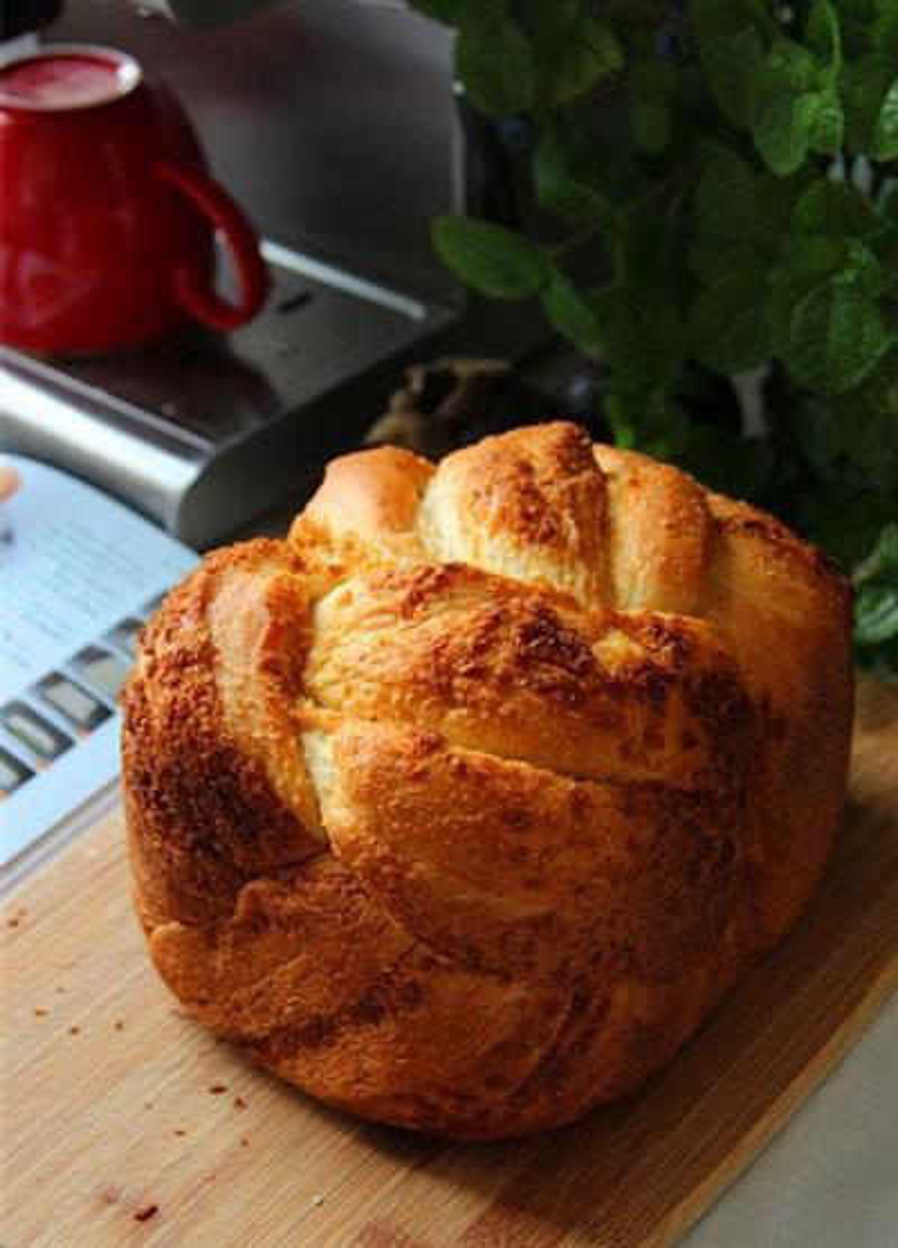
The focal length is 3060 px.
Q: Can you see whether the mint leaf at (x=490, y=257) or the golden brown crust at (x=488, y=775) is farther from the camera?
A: That would be the mint leaf.
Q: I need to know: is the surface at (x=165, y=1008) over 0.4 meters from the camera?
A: Yes.
